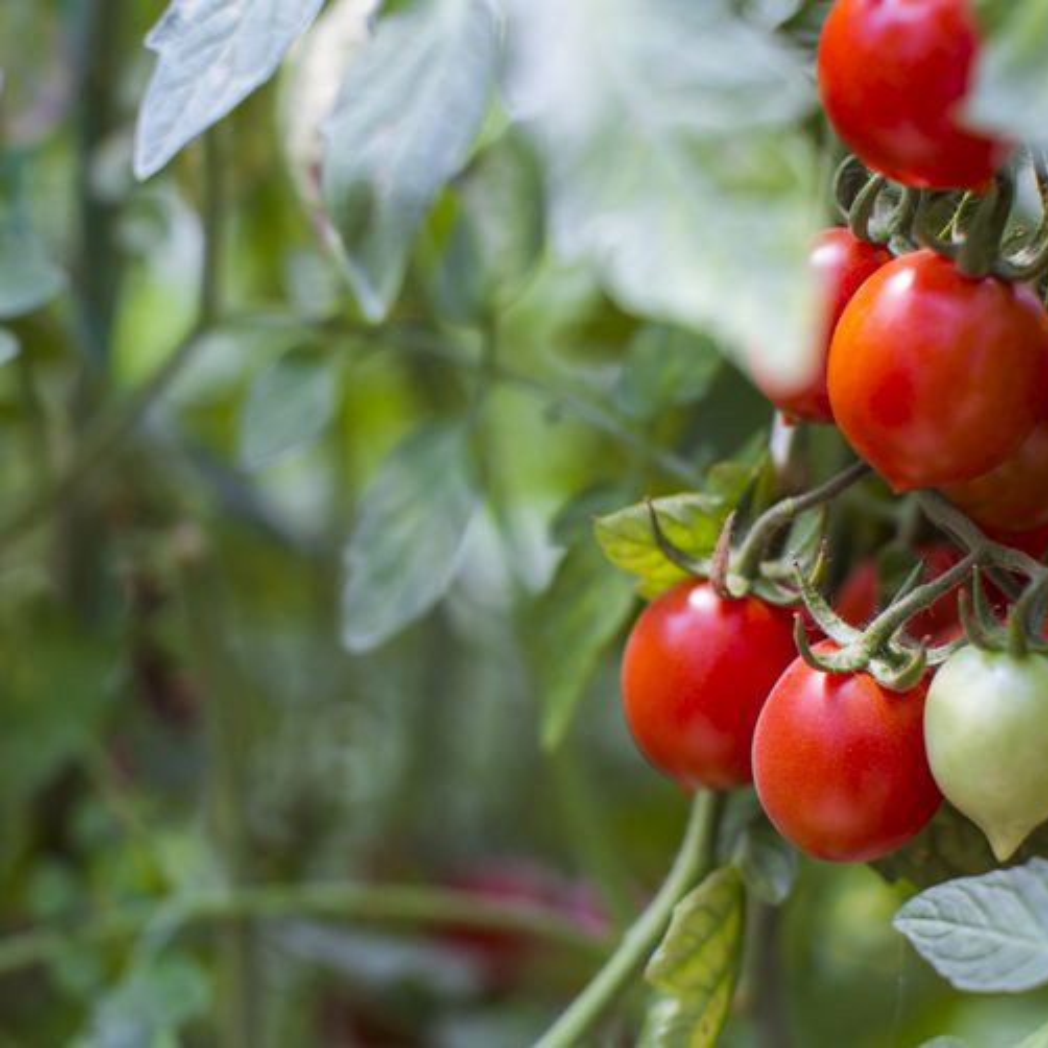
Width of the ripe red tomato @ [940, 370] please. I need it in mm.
Something like 36 millimeters.

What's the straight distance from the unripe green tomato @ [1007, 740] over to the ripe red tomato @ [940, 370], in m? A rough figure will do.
I'd say 0.06 meters.

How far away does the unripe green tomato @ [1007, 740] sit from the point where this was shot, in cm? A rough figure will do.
Approximately 42 centimeters.

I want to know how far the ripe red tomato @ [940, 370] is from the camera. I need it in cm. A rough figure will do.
Close to 43 centimeters.

